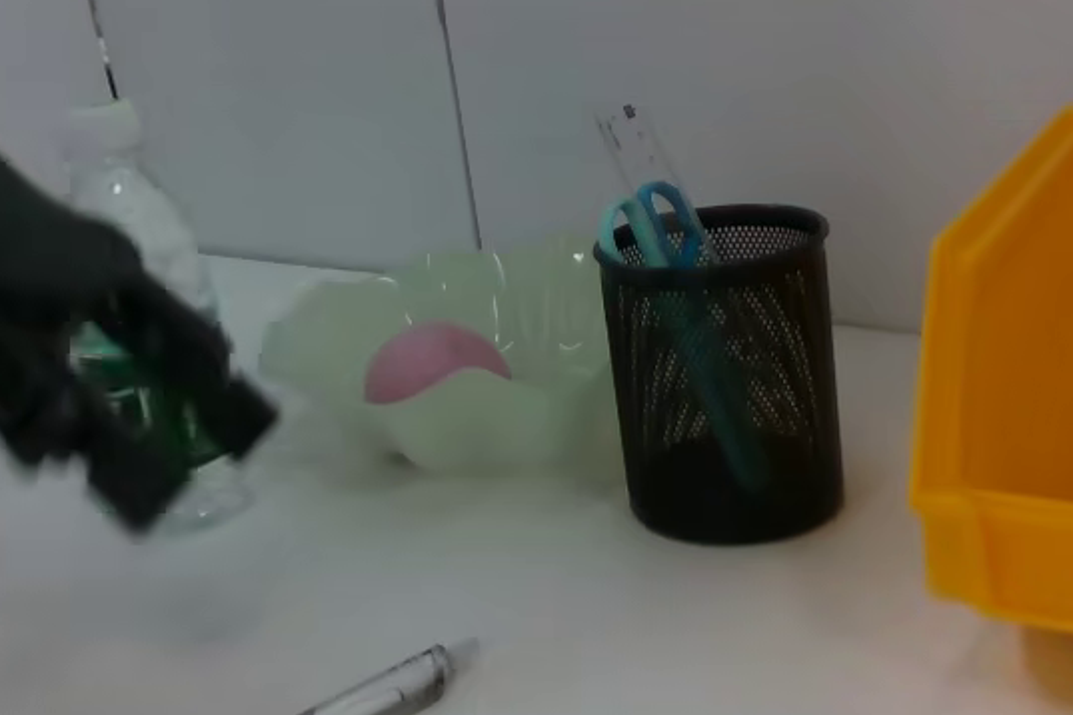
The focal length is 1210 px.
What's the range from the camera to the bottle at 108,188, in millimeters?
479 millimeters.

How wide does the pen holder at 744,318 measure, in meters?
0.078 meters.

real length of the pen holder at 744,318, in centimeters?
13.1 centimeters.

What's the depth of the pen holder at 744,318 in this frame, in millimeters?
408 millimeters.

